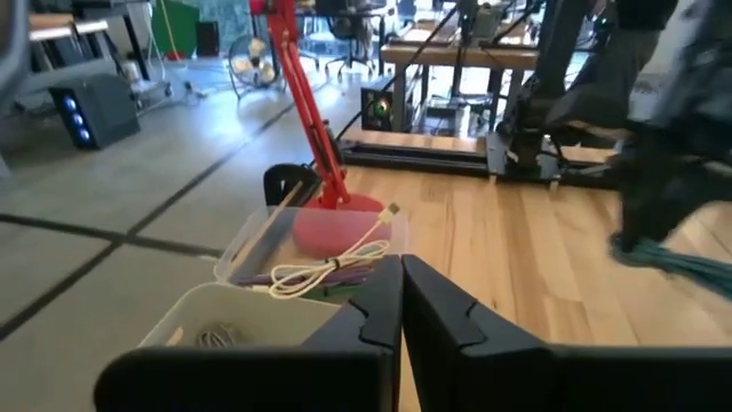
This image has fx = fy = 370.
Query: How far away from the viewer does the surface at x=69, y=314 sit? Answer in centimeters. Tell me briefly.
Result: The camera is separated from the surface at x=69, y=314 by 151.5 centimeters.
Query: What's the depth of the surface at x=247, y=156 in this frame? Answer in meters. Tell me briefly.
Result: The surface at x=247, y=156 lies at roughly 2.770 meters from the camera.
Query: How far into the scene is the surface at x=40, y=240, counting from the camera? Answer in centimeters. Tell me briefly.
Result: The camera is separated from the surface at x=40, y=240 by 193.2 centimeters.
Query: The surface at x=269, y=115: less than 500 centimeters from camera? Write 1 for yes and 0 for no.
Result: 1
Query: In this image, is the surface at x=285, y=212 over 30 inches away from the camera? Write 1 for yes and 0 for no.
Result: 0
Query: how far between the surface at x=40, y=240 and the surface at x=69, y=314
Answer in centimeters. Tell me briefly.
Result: The distance from the surface at x=40, y=240 to the surface at x=69, y=314 is 69.8 centimeters.
